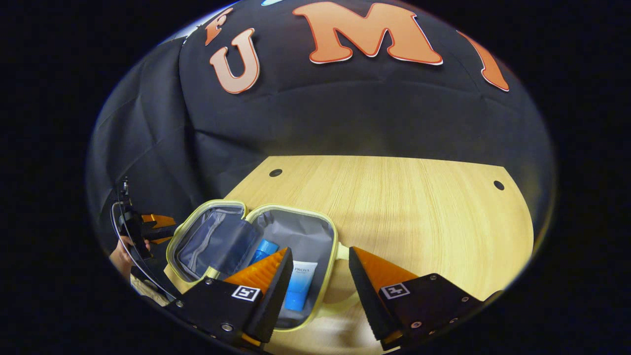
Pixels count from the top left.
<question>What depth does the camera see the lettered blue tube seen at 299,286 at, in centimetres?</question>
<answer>22.5 cm</answer>
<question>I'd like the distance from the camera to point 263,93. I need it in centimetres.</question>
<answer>43.8 cm</answer>
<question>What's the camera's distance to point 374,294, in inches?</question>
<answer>2.6 in</answer>
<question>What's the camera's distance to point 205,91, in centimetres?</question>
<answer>46.8 cm</answer>
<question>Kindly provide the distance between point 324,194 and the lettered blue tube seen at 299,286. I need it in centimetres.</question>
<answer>29.3 cm</answer>
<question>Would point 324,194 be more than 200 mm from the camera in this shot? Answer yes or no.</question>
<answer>Yes</answer>
